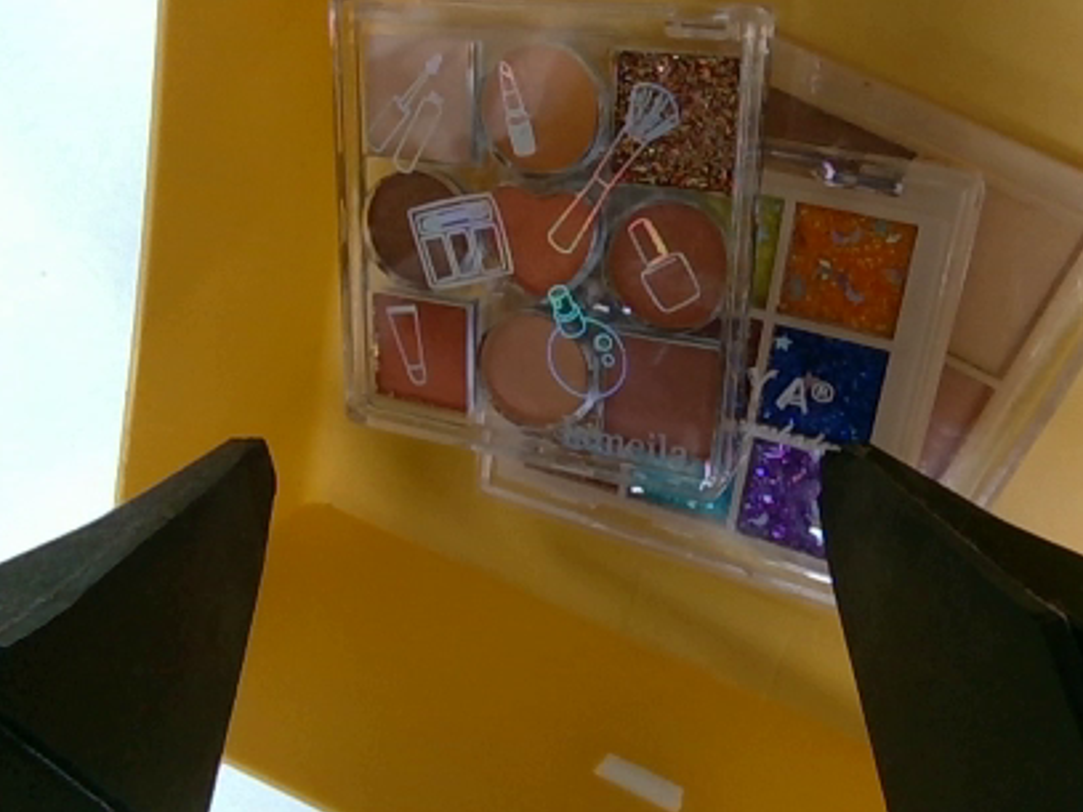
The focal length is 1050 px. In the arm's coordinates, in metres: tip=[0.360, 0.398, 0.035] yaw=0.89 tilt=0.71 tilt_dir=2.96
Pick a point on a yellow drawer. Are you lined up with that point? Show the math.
Yellow drawer: pixel (496, 696)
Where the gripper would land if lowered vertically: (605, 405)
Error right in the image ≈ -0.018 m
Error up in the image ≈ -0.054 m
Image right, in the arm's axes = (cos(yaw), sin(yaw)) = (cos(0.89), sin(0.89)) = (0.629, 0.777)
Image up, in the arm's axes = (-sin(yaw), cos(yaw)) = (-0.777, 0.629)
Move = error right · image right + error up · image up = -0.018 · (0.629, 0.777) + (-0.054) · (-0.777, 0.629) = (0.031, -0.048) m
Target = tip + move = (0.360, 0.398) + (0.031, -0.048) = (0.391, 0.350) m
Length of the move = √(0.031² + (-0.048)²) = 0.057 m
Lined up (within 0.02 m)? 0.057 ≥ 0.02, so no
